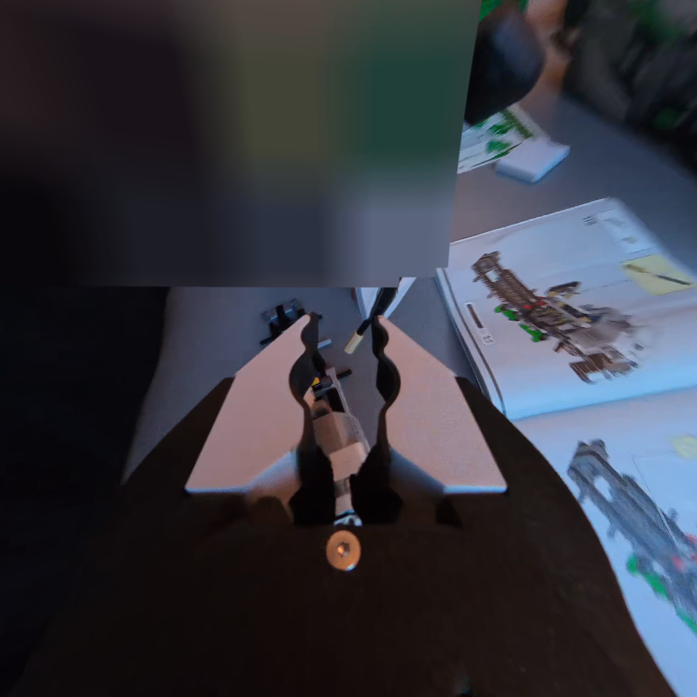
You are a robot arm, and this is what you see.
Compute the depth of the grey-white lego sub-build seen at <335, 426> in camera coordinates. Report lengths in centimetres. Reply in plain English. From the lens, the grey-white lego sub-build seen at <335, 426> is about 19.4 centimeters away.
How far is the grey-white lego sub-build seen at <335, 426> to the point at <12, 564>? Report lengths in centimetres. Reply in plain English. As the crow flies, the grey-white lego sub-build seen at <335, 426> to the point at <12, 564> is 23.5 centimeters.
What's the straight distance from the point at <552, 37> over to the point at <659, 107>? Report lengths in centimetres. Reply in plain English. The point at <552, 37> and the point at <659, 107> are 28.4 centimeters apart.
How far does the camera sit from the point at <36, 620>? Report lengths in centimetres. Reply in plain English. The camera sees the point at <36, 620> at a depth of 20.3 centimeters.
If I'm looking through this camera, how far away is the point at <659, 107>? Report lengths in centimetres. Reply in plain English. The camera is separated from the point at <659, 107> by 27.9 centimeters.
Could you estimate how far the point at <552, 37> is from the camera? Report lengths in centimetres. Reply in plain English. The point at <552, 37> is at a depth of 43.8 centimeters.
